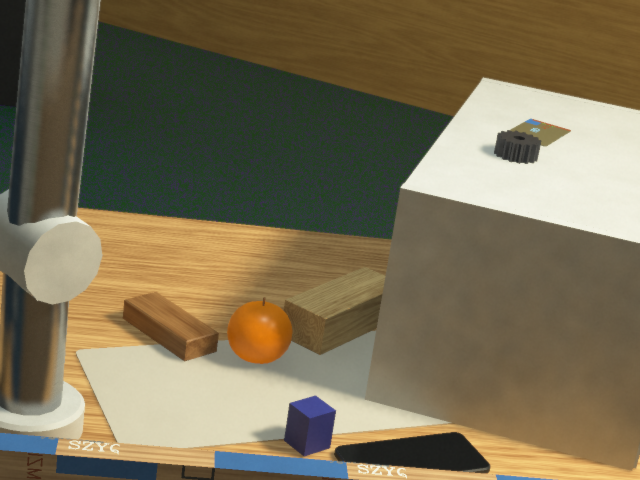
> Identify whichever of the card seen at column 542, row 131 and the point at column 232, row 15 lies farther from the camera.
The point at column 232, row 15
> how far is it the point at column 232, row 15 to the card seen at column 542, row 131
Approx. 371 cm
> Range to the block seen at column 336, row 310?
Approx. 159 cm
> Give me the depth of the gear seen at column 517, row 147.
Approx. 153 cm
